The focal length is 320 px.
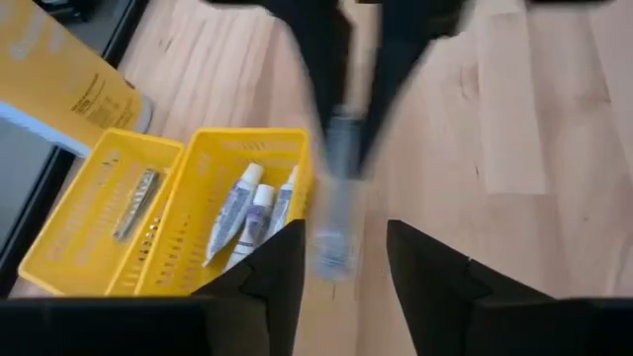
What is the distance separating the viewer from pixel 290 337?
82 millimetres

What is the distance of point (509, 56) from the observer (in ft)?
0.952

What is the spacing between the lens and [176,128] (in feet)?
1.247

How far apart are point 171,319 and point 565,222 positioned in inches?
10.59

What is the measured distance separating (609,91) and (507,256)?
16.0cm

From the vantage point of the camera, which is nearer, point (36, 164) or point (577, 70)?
point (577, 70)

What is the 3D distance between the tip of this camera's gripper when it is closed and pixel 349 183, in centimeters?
3.1

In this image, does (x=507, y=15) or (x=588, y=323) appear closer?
(x=588, y=323)

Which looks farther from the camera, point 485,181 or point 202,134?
point 202,134

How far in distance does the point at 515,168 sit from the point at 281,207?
7.45 inches

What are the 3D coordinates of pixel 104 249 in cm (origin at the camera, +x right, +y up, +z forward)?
(-22.3, -7.1, 32.9)

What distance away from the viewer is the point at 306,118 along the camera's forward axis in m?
0.329

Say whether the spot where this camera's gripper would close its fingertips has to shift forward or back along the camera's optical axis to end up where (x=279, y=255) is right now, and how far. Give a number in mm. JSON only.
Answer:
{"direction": "back", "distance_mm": 31}

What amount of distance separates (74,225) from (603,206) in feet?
1.470

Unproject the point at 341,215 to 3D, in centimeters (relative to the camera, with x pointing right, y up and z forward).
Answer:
(1.0, -1.5, 13.9)

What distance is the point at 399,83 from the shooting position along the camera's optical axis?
0.117 metres

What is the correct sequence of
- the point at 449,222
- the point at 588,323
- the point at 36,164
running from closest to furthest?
the point at 588,323
the point at 449,222
the point at 36,164

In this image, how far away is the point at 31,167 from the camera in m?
0.414

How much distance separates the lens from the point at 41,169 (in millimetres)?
396

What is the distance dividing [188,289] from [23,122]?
0.785 ft

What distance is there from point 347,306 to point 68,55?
346mm

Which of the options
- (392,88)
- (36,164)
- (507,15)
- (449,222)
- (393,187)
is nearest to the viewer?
(392,88)

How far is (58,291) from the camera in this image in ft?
0.844

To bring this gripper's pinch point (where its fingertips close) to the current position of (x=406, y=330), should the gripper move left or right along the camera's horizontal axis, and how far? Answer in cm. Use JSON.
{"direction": "right", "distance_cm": 5.1}

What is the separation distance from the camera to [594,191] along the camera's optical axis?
0.227 meters

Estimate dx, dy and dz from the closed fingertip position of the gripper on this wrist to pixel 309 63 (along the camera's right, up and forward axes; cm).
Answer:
(-1.4, 6.5, 1.4)

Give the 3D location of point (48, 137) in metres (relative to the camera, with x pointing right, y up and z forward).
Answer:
(-0.291, 0.046, 0.341)
